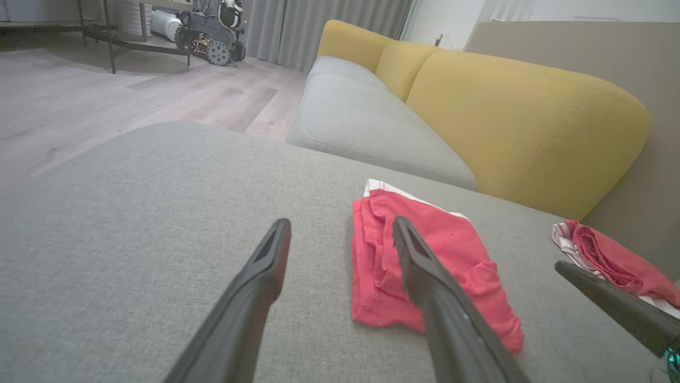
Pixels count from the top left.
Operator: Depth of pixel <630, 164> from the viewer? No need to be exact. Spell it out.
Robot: Sixty-five centimetres.
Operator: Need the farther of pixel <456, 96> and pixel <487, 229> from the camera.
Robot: Pixel <456, 96>.
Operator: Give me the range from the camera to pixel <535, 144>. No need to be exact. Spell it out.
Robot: Sixty-five centimetres.
